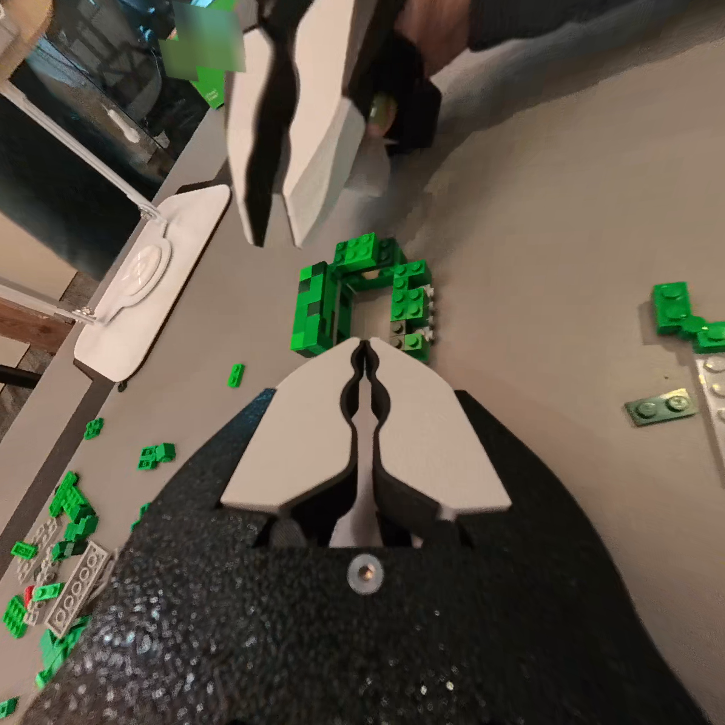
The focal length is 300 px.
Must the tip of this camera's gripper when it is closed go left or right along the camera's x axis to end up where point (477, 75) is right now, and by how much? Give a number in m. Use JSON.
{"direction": "right", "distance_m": 0.077}

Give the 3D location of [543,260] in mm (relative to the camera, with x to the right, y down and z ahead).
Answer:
(83, -46, 138)

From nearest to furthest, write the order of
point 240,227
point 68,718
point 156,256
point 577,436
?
point 68,718 < point 577,436 < point 240,227 < point 156,256

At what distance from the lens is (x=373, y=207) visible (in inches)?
8.13

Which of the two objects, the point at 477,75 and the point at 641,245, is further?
the point at 477,75

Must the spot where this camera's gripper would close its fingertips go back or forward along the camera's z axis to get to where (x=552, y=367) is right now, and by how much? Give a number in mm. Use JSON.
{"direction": "back", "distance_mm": 23}

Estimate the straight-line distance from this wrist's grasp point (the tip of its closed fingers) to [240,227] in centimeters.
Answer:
21.4

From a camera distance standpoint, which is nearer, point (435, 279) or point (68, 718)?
point (68, 718)

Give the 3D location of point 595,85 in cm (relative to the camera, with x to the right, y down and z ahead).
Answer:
(12.1, -14.4, 15.8)

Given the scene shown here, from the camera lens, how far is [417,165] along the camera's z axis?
0.201m

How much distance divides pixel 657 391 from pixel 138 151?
4.018 meters

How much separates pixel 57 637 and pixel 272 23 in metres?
0.355

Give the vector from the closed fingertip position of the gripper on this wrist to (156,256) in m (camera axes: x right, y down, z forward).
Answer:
(-0.216, -0.101, 0.174)

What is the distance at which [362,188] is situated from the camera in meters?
0.145

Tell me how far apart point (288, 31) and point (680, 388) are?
0.707 ft

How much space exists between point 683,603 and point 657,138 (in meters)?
0.178

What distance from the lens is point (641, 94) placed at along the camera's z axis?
14.5 centimetres

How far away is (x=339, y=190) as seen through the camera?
5.06 inches

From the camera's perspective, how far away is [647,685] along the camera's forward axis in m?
0.042

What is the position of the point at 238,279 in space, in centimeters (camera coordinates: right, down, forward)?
(-10.3, -6.9, 25.3)

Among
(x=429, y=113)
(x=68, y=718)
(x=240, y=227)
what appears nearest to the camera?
(x=68, y=718)

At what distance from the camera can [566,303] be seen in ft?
0.418

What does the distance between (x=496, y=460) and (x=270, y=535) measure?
5.3 centimetres

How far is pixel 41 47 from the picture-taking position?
7.354ft

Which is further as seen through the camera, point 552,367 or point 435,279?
point 435,279

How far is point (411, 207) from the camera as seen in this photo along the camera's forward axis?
0.190m

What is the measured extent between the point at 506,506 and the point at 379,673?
0.038m
